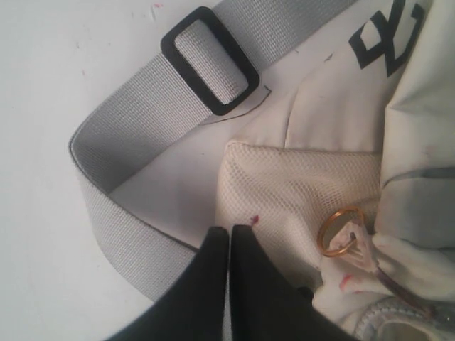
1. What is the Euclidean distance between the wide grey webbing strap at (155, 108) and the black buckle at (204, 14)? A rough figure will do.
46 mm
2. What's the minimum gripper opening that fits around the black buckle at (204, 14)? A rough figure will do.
25 mm
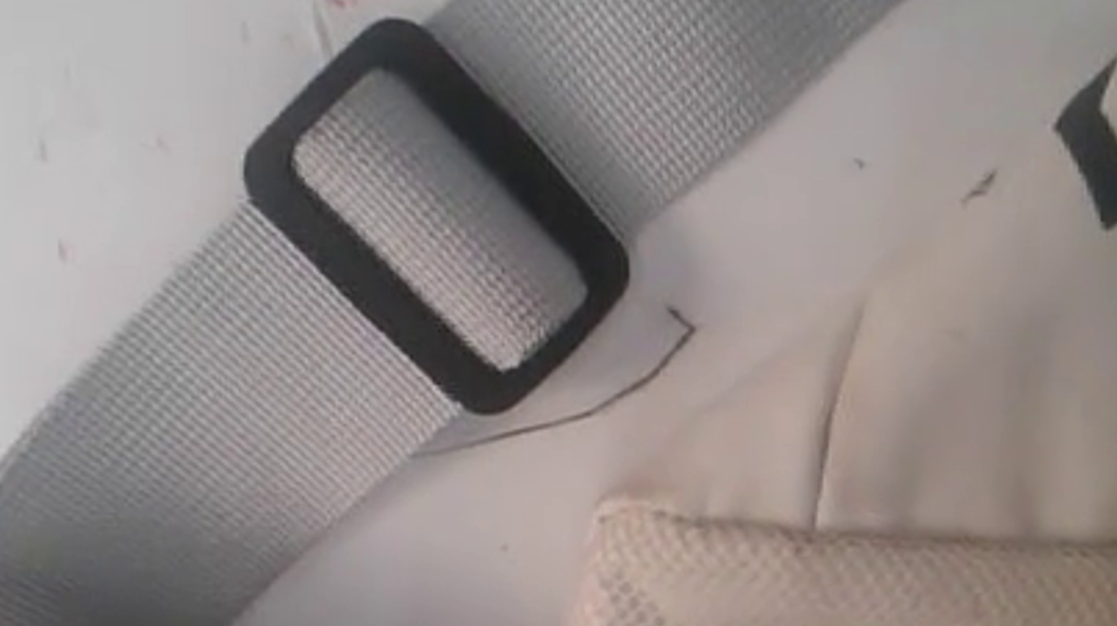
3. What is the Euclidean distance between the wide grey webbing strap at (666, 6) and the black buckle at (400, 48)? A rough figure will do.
33 mm
